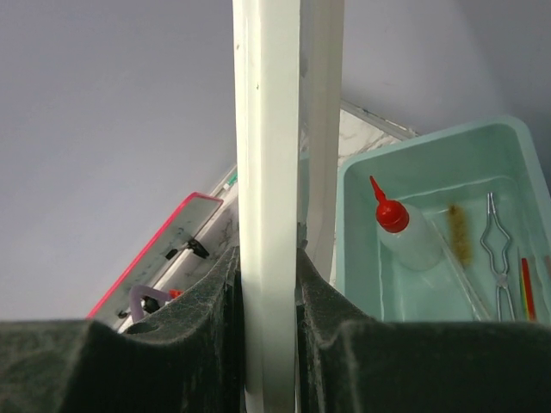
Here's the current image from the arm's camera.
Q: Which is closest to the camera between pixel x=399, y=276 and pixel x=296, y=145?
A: It looks like pixel x=296, y=145 is nearer.
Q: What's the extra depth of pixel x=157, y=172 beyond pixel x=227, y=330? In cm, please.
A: My estimate is 68.8 centimeters.
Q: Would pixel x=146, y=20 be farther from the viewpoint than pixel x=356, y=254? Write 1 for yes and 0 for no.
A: 1
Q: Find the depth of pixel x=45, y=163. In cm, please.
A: It's roughly 63.8 centimeters from the lens.
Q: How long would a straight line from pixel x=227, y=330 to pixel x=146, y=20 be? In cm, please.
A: My estimate is 65.9 centimeters.
